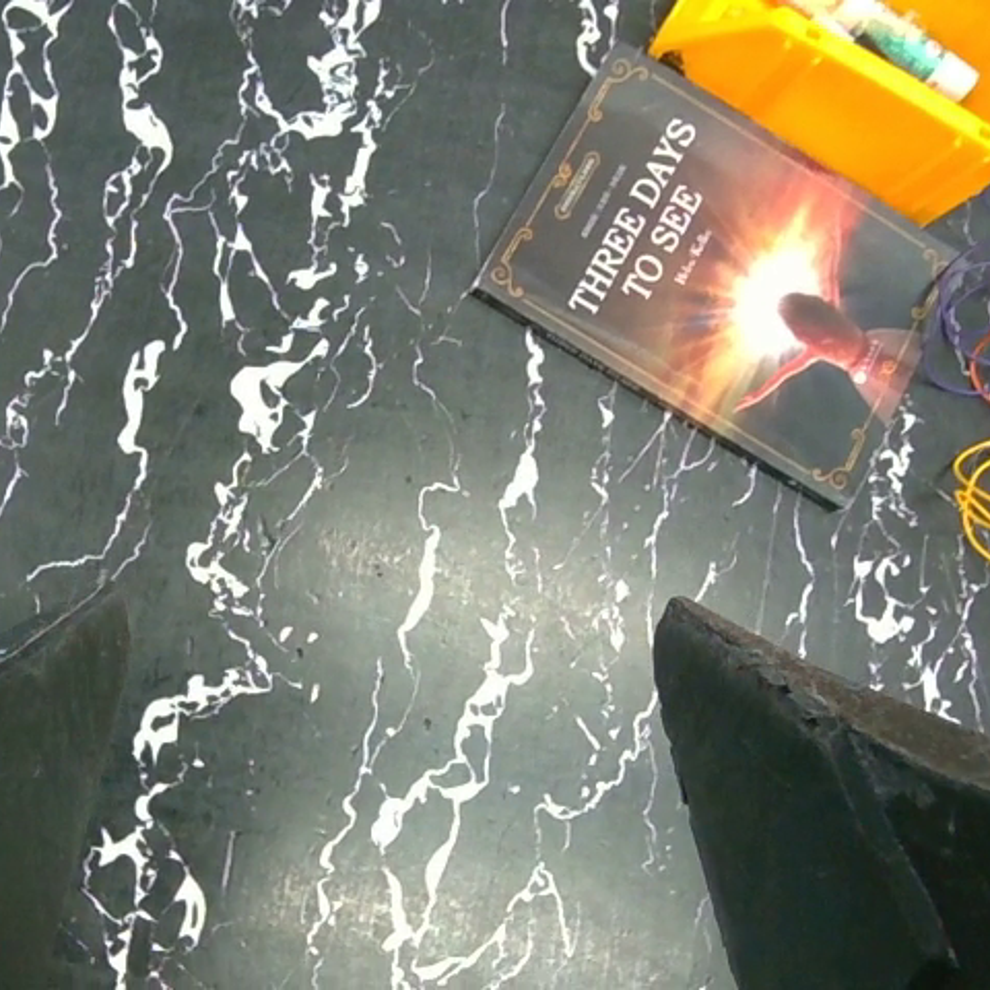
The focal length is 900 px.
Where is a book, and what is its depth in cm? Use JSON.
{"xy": [696, 258], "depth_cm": 43.2}
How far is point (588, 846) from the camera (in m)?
0.394
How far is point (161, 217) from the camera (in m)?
0.410
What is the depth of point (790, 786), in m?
0.097
